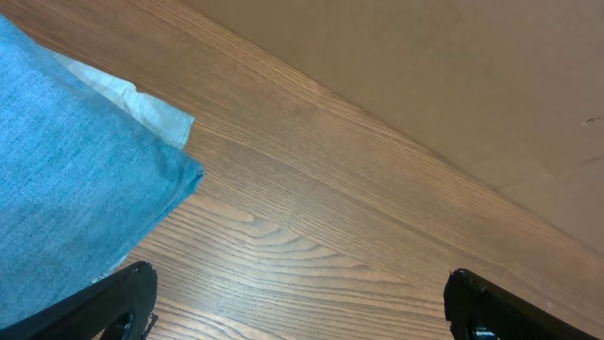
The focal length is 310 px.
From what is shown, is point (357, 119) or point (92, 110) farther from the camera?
point (357, 119)

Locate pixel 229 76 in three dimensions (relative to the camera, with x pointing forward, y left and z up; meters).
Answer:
(0.449, 0.107, 0.139)

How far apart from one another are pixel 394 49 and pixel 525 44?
0.155 meters

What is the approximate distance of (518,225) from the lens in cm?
64.0

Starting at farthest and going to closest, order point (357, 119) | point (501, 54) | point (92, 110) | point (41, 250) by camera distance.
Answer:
point (357, 119) > point (501, 54) > point (92, 110) > point (41, 250)

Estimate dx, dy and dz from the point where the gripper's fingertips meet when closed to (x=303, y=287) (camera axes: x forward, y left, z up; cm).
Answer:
(30.3, -0.2, -11.8)

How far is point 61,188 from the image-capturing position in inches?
10.52

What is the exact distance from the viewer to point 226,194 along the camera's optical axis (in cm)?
39.3

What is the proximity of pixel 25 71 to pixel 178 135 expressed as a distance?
144mm

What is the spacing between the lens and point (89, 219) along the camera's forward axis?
0.274 m

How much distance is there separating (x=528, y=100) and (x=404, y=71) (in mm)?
181

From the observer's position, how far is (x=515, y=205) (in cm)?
65.8

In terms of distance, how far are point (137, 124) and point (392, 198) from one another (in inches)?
15.23

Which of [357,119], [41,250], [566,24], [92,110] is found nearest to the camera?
[41,250]

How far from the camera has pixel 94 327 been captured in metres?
0.069

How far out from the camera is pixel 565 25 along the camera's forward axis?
0.337m

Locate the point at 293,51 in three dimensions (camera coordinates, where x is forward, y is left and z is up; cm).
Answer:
(47.6, 1.5, 18.5)

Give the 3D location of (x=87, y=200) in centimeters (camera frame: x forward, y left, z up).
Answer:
(27.6, 19.6, -2.7)

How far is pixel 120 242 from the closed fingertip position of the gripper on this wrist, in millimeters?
259

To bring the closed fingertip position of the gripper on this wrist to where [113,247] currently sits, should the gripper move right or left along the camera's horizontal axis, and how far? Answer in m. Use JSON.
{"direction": "left", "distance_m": 0.175}

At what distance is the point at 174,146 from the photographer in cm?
33.6

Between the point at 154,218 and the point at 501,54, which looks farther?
the point at 501,54

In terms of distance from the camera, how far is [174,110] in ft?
1.207

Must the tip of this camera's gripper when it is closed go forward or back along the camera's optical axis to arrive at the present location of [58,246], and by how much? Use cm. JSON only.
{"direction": "forward", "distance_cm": 16.2}

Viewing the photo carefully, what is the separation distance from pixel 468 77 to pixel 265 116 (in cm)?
29.5

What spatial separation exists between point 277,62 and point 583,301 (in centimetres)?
80.5
